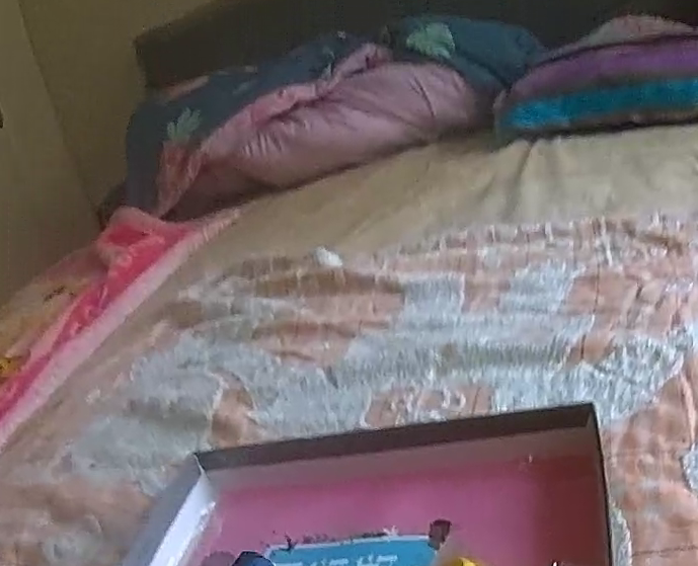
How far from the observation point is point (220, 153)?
4.491ft

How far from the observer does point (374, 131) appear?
1333mm

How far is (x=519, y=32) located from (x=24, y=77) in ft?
7.931

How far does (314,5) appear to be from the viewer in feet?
6.771

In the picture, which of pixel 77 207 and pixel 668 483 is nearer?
pixel 668 483

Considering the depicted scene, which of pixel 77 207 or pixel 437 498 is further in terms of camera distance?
pixel 77 207

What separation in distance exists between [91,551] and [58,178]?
277.8 centimetres

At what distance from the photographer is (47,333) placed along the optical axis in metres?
0.991

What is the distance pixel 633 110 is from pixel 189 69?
179.3 cm

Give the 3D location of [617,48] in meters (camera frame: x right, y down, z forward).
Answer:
(0.481, -0.474, 1.065)

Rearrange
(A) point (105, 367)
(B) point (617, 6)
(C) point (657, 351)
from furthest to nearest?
(B) point (617, 6), (A) point (105, 367), (C) point (657, 351)

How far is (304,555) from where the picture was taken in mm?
365

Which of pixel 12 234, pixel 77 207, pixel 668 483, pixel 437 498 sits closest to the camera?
pixel 668 483

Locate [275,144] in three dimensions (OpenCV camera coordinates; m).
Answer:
(-0.173, -0.310, 1.368)

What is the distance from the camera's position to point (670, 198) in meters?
0.701

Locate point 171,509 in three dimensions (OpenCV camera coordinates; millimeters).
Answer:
(-136, 155, 420)

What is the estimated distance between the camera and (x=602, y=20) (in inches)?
66.75

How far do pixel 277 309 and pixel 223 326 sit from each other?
75mm

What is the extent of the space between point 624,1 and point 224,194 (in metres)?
1.297

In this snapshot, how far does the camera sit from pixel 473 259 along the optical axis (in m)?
0.683

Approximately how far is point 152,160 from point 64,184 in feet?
5.633

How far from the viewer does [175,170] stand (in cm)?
140.8

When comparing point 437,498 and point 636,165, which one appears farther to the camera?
point 636,165
